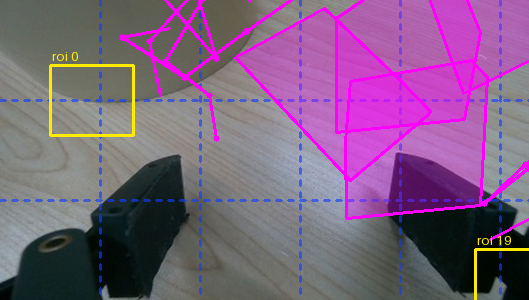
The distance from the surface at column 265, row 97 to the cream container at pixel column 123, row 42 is sixty-two millimetres.
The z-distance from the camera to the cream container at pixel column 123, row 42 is one hundred millimetres.
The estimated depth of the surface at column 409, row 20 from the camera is one hundred fifty-eight millimetres.
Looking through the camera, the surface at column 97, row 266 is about fifty-four millimetres away.
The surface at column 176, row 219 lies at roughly eighty-two millimetres from the camera.
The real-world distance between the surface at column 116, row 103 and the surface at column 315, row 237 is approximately one hundred six millimetres.
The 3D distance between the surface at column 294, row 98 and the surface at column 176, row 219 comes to seventy-seven millimetres.
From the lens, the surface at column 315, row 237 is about ninety-eight millimetres away.
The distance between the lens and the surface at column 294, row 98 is one hundred twenty-nine millimetres.
